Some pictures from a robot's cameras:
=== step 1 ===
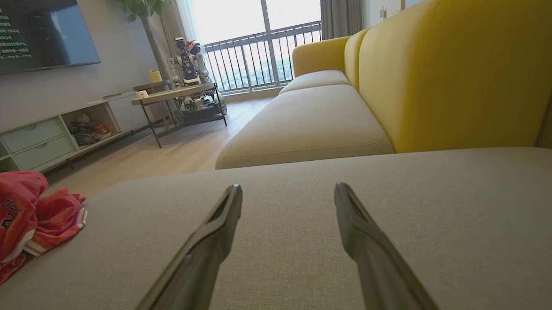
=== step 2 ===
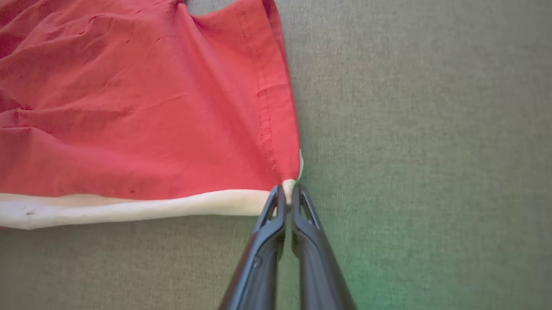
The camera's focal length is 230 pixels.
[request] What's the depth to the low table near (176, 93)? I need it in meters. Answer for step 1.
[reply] 2.1 m
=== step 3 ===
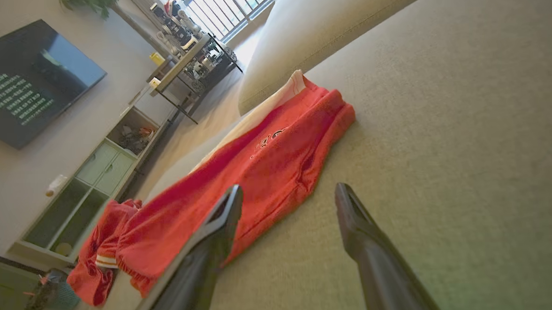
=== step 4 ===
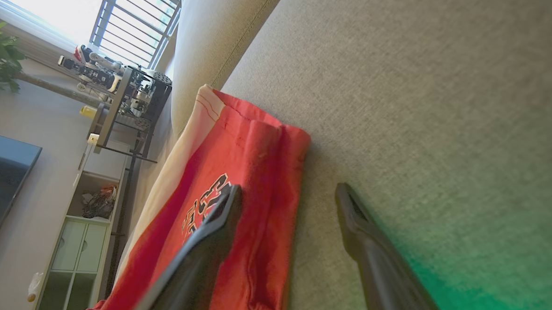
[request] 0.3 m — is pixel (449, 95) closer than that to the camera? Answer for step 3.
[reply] yes
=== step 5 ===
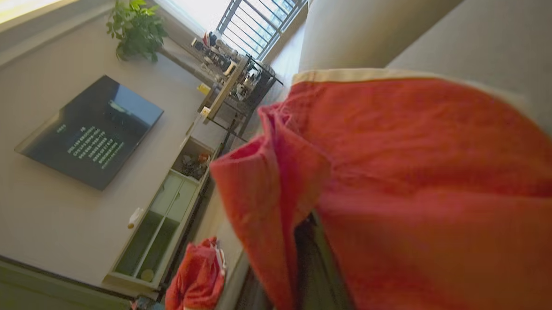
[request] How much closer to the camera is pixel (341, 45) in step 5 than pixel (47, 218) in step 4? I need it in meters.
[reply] 1.4 m
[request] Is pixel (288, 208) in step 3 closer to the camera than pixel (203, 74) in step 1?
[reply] yes
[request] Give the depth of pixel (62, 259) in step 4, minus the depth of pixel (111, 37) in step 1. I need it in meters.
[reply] -1.0 m
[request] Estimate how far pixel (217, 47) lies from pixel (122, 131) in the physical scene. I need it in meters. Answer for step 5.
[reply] 1.4 m
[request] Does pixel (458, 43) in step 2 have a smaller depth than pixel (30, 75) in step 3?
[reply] yes
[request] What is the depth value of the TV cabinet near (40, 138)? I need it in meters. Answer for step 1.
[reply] 1.8 m
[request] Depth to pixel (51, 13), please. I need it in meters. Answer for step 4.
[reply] 2.7 m
